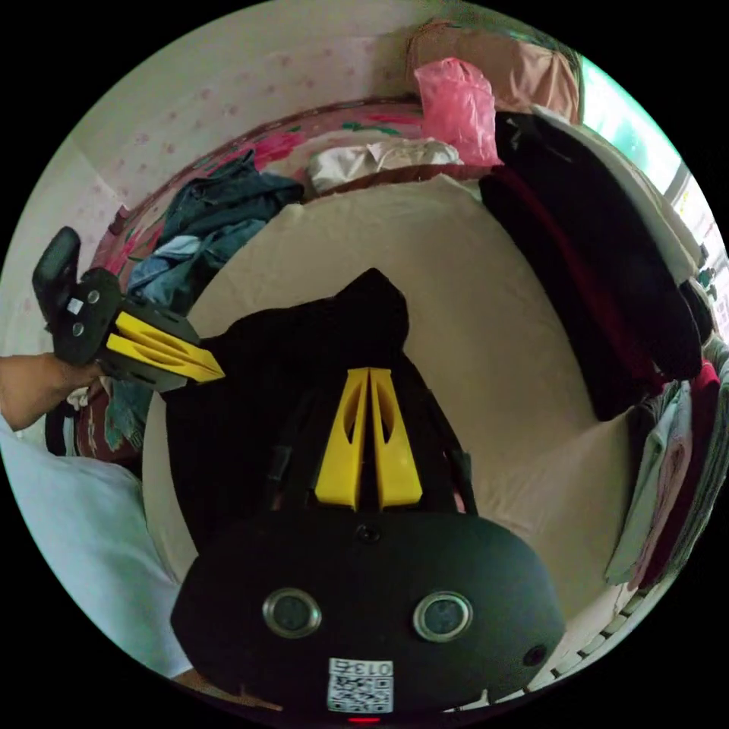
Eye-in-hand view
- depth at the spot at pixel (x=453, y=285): 25.9 cm.
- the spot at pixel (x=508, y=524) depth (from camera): 18.6 cm.
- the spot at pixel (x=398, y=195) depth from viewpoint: 31.1 cm.
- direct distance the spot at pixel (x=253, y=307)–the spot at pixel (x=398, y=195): 32.3 cm.
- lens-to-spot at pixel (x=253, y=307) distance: 28.4 cm.
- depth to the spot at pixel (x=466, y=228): 27.9 cm.
